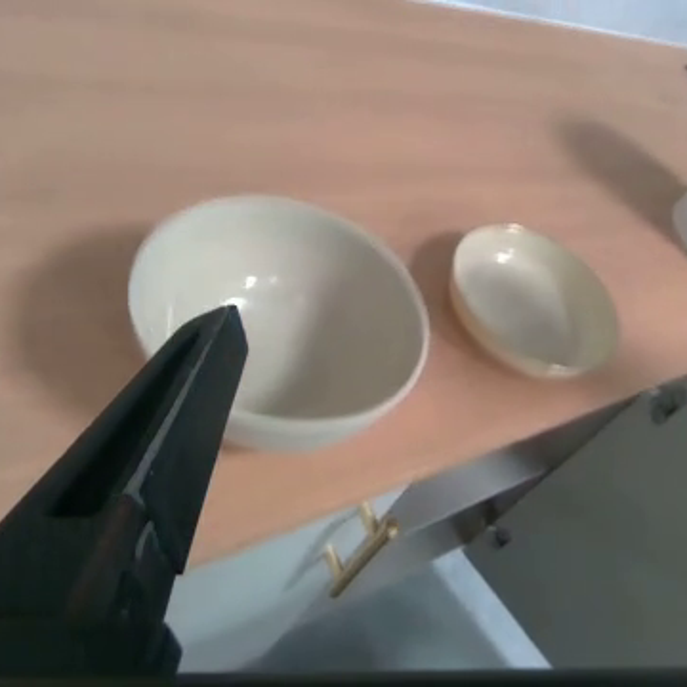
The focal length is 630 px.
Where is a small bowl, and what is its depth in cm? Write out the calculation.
Pixel: (533, 306)
Endpoints: (456, 249), (607, 359)
Span in pixels = √((607 - 456)² + (359 - 249)²) = 187 px
Real span ≈ 12.8 cm
Distance = focal length × real span / span in pixels = 630 × 12.8 / 187 = 43.1 cm
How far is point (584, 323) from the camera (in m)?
0.446
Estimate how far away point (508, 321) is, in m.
0.414
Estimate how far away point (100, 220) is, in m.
0.338
